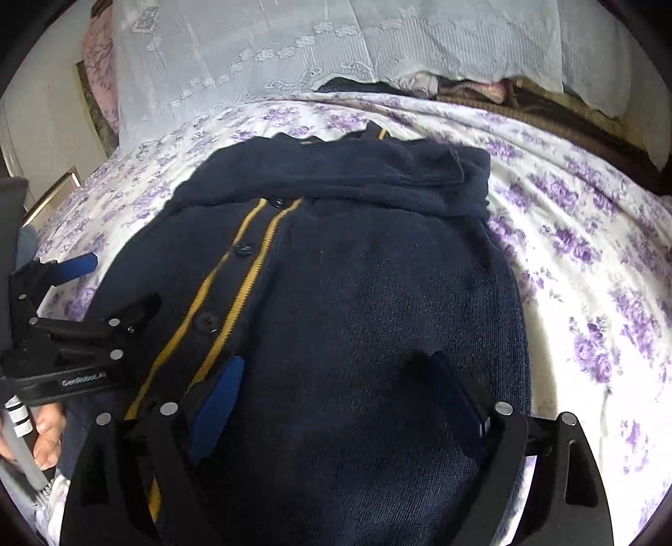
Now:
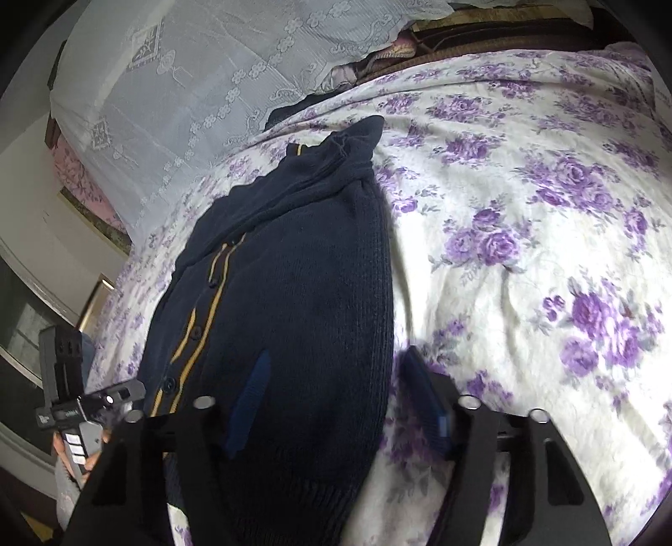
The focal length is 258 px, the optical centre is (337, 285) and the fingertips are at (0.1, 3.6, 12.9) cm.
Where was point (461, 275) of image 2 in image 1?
[582, 382]
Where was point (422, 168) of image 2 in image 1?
[536, 241]
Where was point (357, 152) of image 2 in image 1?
[478, 184]
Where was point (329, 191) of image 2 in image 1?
[443, 211]
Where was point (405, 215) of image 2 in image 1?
[539, 292]
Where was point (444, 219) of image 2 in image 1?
[568, 315]
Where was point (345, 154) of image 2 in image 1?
[464, 179]
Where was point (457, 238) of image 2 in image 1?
[578, 342]
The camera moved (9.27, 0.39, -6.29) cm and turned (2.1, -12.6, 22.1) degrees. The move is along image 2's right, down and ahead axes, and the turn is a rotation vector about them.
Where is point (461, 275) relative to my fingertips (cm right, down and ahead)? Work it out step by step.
In image 1: (582, 382)
Lens distortion: too large to triangulate
Depth by eye ≈ 11.1 cm
Right of the camera ≈ 5.8 cm
Down from the camera ≈ -0.5 cm
Offset = (right, down, depth) − fingertips = (5.8, -0.5, 11.1) − (0.1, 3.6, 12.9) = (5.7, -4.1, -1.8) cm
Would closing now pinch that exact spot? no
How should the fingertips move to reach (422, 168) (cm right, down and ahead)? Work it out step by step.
In image 1: (536, 241)
Lens distortion: too large to triangulate
Depth by eye ≈ 17.9 cm
Right of the camera ≈ 6.6 cm
Down from the camera ≈ -9.2 cm
Offset = (right, down, depth) − fingertips = (6.6, -9.2, 17.9) − (0.1, 3.6, 12.9) = (6.5, -12.8, 5.0) cm
Would closing now pinch that exact spot? no
